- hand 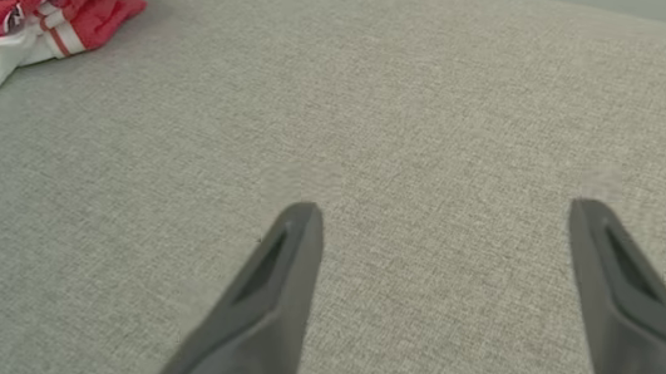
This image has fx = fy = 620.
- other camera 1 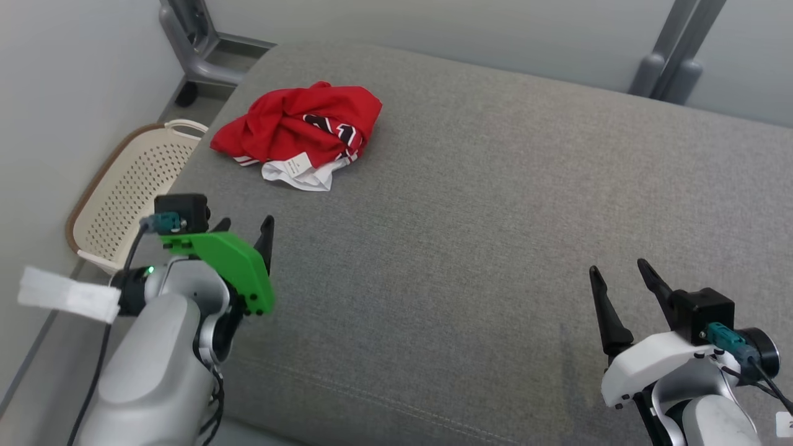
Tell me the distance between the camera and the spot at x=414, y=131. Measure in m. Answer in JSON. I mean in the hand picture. {"result_m": 0.307}
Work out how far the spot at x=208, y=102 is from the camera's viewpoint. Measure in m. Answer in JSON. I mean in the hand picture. {"result_m": 0.350}
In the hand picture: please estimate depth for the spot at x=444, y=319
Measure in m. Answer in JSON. {"result_m": 0.225}
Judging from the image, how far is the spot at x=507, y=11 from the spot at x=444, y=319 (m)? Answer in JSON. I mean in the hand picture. {"result_m": 0.262}
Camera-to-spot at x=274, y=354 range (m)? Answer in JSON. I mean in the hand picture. {"result_m": 0.086}
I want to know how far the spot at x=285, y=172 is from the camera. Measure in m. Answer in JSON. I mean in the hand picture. {"result_m": 0.297}
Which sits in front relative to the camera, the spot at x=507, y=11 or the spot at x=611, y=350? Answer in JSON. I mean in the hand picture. {"result": "spot at x=611, y=350"}
